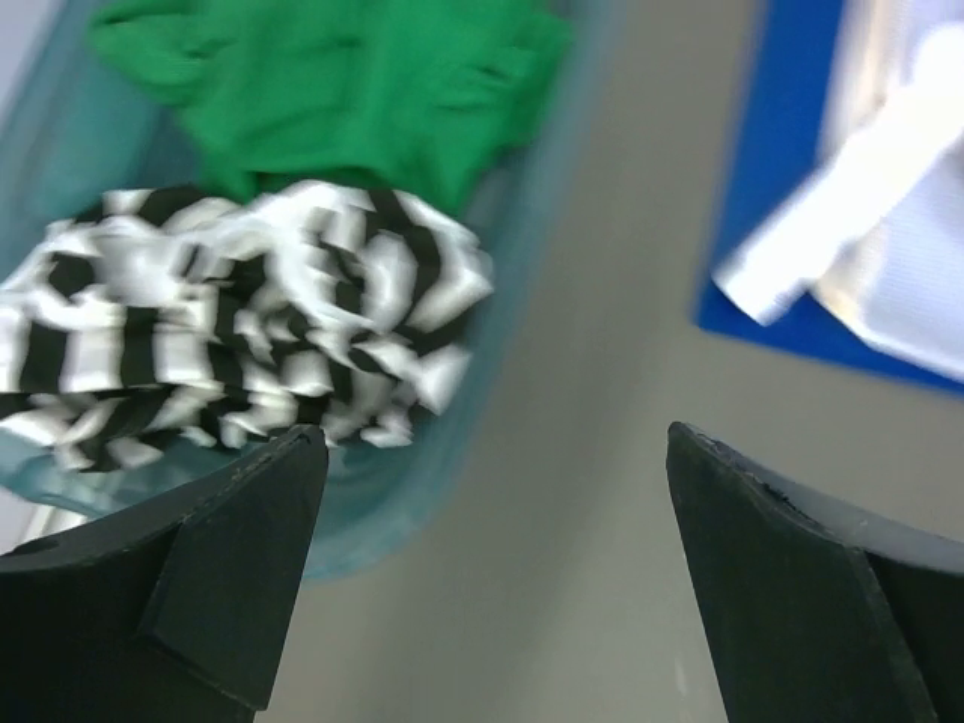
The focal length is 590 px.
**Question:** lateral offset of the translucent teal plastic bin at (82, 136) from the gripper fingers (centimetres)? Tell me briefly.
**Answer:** 21 centimeters left, roughly.

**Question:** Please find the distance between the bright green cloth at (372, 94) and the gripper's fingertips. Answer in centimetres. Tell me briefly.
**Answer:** About 22 centimeters straight-line.

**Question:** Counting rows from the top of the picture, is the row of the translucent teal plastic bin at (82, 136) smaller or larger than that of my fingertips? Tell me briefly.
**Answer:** The row number is smaller for the translucent teal plastic bin at (82, 136).

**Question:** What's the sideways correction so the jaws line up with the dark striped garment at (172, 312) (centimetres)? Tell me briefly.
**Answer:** Approximately 16 centimeters left.

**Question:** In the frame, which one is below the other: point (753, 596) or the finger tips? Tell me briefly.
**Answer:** In the frame, point (753, 596) is below the finger tips.

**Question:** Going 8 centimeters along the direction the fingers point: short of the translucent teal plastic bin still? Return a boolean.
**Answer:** true

